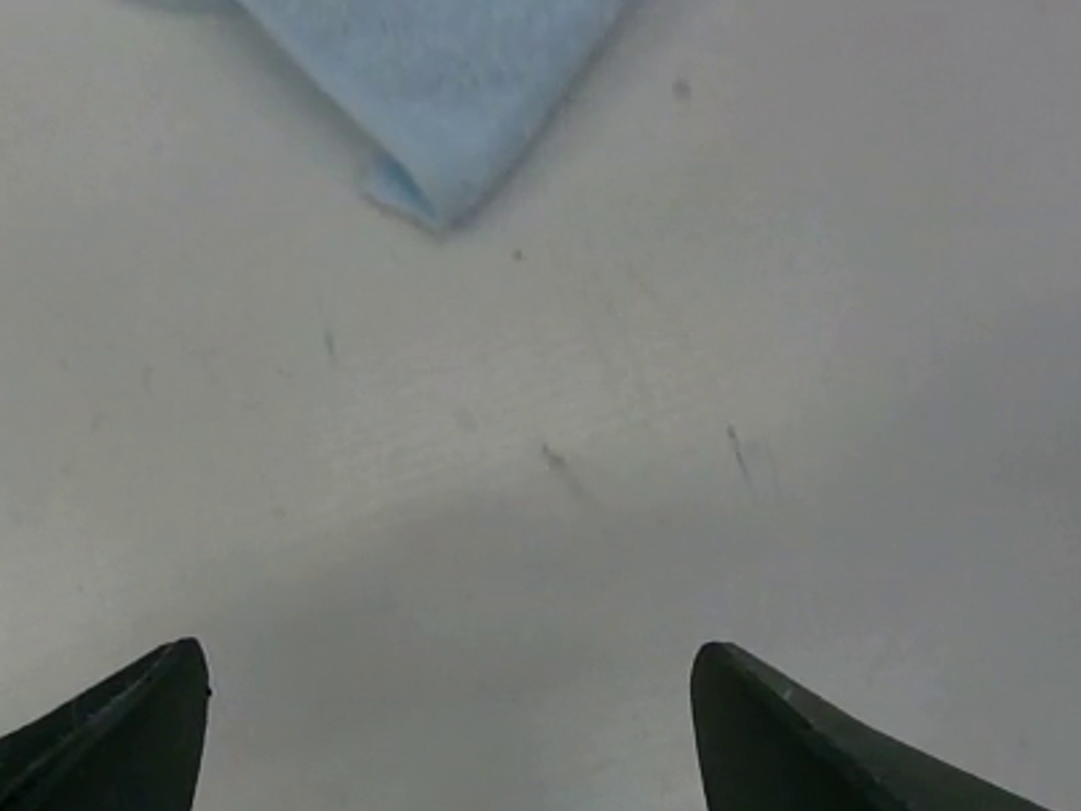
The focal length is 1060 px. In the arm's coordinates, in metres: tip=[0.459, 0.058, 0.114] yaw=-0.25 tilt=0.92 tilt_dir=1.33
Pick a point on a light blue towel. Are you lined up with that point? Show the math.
Light blue towel: at (445, 6)
Where the gripper would land if lowered vertically: (460, 638)
Offset right in the image ≈ -0.002 m
Offset up in the image ≈ 0.135 m
Image right, in the arm's axes = (cos(yaw), sin(yaw)) = (cos(-0.25), sin(-0.25)) = (0.969, -0.247)
Image up, in the arm's axes = (-sin(yaw), cos(yaw)) = (0.247, 0.969)
Move = offset right × image right + offset up × image up = -0.002 × (0.969, -0.247) + 0.135 × (0.247, 0.969) = (0.031, 0.131) m
Goal = tip + move = (0.459, 0.058) + (0.031, 0.131) = (0.490, 0.189) m
Length of the move = √(0.031² + 0.131²) = 0.135 m
Lined up (within 0.02 m)? 0.135 ≥ 0.02, so no
